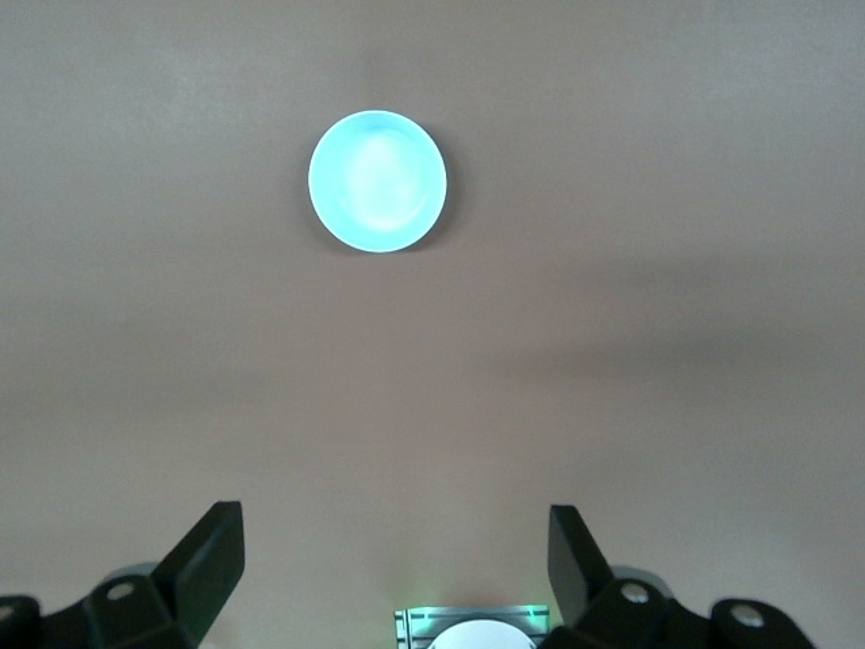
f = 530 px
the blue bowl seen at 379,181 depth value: 19.6 in
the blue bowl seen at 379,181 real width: 4.9 in
